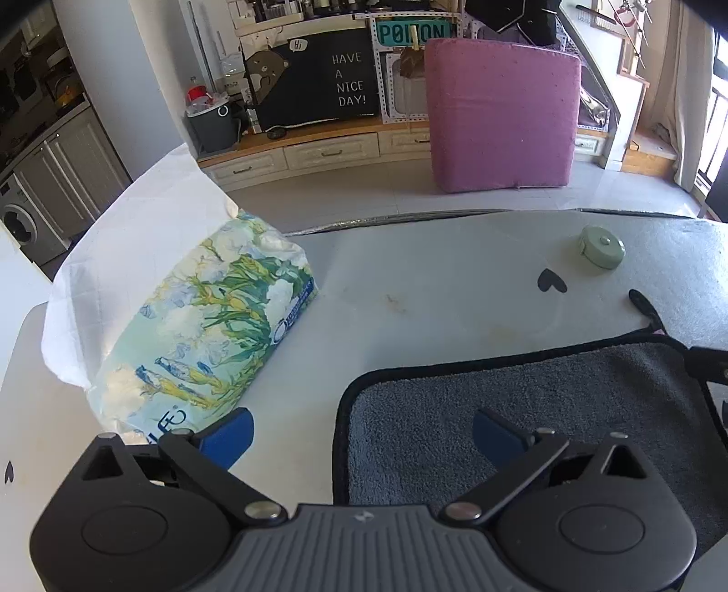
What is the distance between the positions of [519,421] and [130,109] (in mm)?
1955

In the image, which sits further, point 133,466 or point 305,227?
point 305,227

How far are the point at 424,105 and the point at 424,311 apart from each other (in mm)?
1526

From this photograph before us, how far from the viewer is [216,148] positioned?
4.965ft

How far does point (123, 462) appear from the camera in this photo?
69 mm

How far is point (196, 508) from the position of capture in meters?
0.058

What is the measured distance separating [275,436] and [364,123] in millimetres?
1664

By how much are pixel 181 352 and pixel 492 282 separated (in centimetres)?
22.8

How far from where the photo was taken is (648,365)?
0.189 meters

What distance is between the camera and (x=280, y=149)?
1500mm

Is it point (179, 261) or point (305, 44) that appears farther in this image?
point (305, 44)

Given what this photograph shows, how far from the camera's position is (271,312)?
0.689ft

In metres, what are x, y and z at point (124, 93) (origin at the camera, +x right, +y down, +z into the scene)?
(-1.167, -1.169, 1.037)

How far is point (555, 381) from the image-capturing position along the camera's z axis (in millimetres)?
200

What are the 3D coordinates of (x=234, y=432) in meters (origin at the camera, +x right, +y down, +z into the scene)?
(-0.049, 0.038, 0.119)

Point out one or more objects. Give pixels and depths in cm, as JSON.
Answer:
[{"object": "grey towel", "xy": [523, 410], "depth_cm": 19.3}, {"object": "flowered tissue pack", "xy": [204, 332], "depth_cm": 18.2}, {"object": "green round tape measure", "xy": [601, 251], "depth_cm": 24.6}]

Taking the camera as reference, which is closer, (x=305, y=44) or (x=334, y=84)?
(x=305, y=44)

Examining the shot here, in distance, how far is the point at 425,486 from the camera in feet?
0.570
